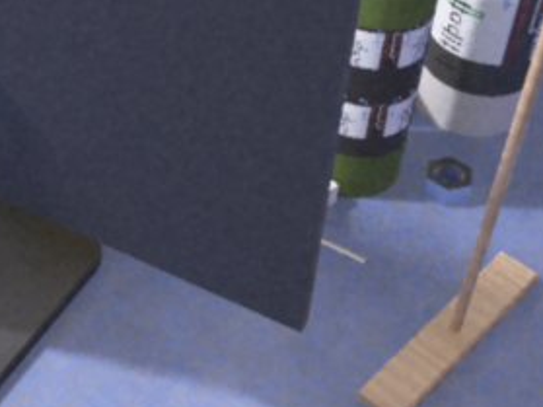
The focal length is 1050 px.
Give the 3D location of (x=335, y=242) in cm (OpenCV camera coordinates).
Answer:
(4.4, 2.7, 73.8)

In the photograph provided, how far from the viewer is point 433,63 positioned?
80.9 centimetres

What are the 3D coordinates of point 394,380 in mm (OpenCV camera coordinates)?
(74, 106, 645)

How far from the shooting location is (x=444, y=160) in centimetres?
78.1

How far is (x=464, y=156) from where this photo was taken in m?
0.812

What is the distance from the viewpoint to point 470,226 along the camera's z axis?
2.491 feet

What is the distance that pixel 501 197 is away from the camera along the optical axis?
0.590 metres

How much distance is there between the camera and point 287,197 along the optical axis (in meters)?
0.473

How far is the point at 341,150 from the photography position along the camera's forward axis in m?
0.740

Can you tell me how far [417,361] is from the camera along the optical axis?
657mm

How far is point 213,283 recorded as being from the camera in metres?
0.538
